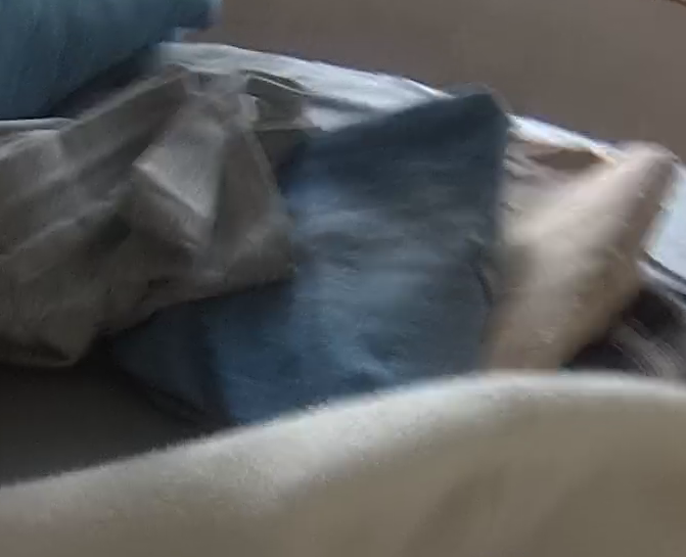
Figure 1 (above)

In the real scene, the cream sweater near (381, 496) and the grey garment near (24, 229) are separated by 20.7 cm, point to point.
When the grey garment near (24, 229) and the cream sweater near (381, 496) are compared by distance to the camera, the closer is the cream sweater.
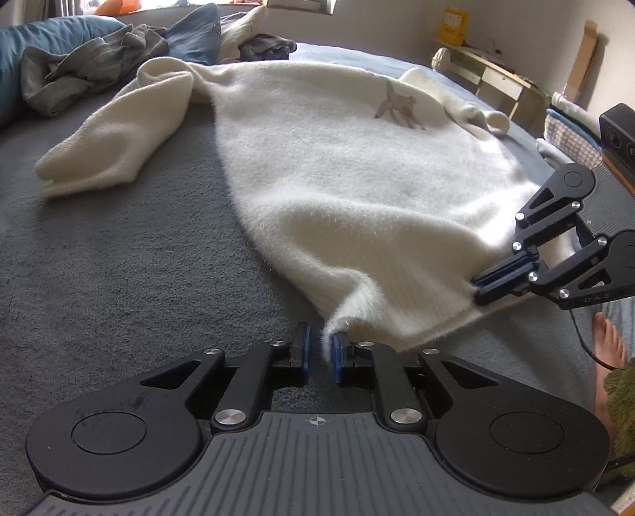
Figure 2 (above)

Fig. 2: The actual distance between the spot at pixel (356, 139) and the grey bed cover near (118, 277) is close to 26.6 cm.
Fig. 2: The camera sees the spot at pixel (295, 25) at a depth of 129.0 cm.
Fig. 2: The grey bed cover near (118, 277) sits 15.7 cm from the camera.
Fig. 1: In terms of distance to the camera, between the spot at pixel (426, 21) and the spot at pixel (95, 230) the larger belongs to the spot at pixel (426, 21).
